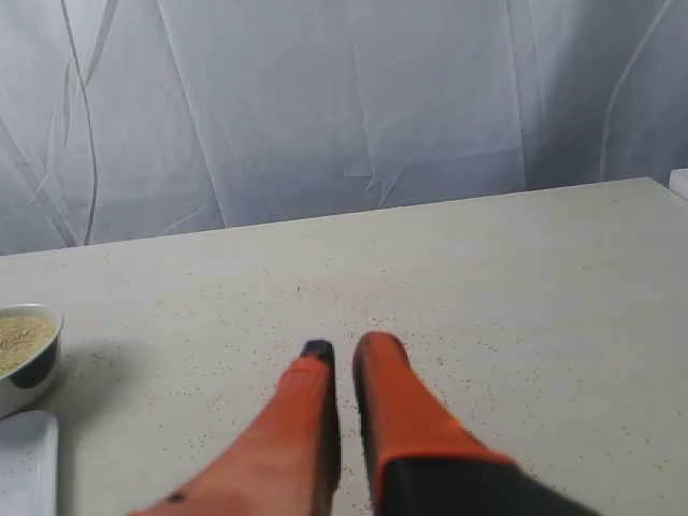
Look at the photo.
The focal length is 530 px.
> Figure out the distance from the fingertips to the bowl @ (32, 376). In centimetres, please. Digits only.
39.1
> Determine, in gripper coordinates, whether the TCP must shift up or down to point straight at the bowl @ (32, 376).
down
